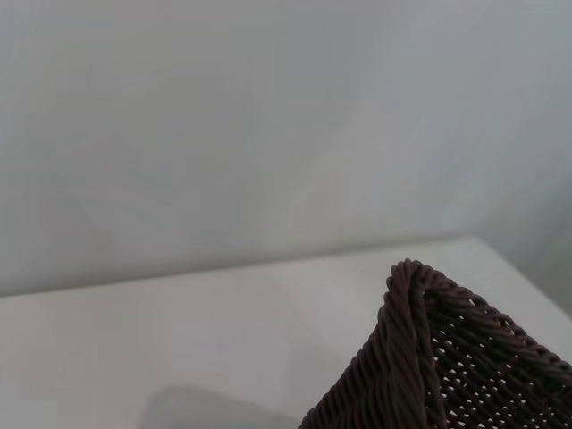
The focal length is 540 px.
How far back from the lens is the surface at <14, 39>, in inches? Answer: 10.7
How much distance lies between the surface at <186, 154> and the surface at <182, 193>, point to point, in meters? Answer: 0.038
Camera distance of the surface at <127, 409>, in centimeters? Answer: 34.2
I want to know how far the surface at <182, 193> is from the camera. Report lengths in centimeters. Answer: 40.9
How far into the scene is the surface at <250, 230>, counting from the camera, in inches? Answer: 19.2
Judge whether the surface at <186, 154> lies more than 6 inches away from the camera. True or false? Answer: true
